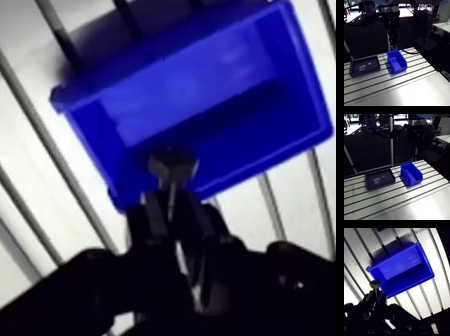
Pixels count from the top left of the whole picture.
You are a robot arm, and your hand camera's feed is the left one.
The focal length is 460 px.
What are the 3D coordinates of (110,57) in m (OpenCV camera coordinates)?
(-0.041, -0.081, 0.328)

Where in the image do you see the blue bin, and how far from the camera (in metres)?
[205, 84], 0.350 metres

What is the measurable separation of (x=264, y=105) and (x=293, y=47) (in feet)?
0.254

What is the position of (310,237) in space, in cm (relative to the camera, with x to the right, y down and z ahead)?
(14.4, 6.8, 43.6)

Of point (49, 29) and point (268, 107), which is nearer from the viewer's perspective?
point (49, 29)

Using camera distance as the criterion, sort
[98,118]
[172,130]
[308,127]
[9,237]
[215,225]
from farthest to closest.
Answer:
[9,237], [172,130], [98,118], [308,127], [215,225]

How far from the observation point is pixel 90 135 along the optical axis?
32.5cm

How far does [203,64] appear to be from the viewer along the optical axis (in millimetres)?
342

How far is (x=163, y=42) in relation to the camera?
0.296 meters

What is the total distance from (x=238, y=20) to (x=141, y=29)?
91 mm

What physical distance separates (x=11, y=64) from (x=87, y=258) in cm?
23.8

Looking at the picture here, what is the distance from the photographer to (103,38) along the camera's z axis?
324 millimetres

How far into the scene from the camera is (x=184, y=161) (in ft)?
0.553

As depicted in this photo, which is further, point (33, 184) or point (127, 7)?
point (33, 184)

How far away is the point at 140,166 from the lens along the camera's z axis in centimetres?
35.6

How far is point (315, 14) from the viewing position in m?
0.339

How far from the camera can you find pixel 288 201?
0.412 m

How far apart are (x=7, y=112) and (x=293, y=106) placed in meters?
0.220
